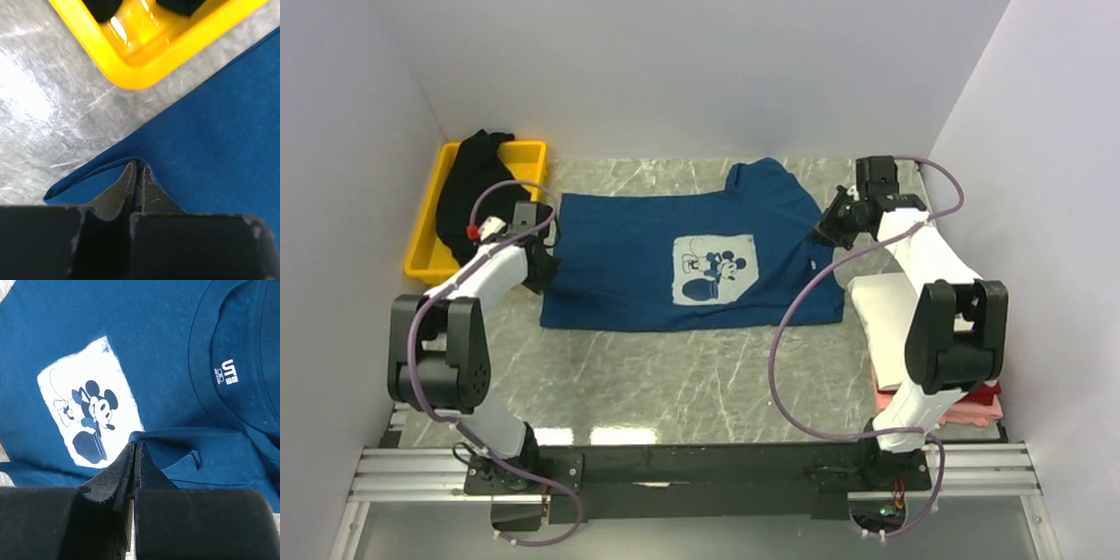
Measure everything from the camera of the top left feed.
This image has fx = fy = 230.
Distance, the yellow bin at [156, 55] to the point at [173, 150]?
Answer:
10.2 cm
Distance, the point at [74, 133] to the point at [77, 154]?
Answer:
1.8 cm
Distance, the point at [76, 9] to the point at [34, 181]?
Answer:
14.0 cm
Distance, the point at [124, 162] to the point at [196, 134]?
Answer:
6.7 cm
Depth to the point at [34, 181], please.
Answer:
19.0 cm
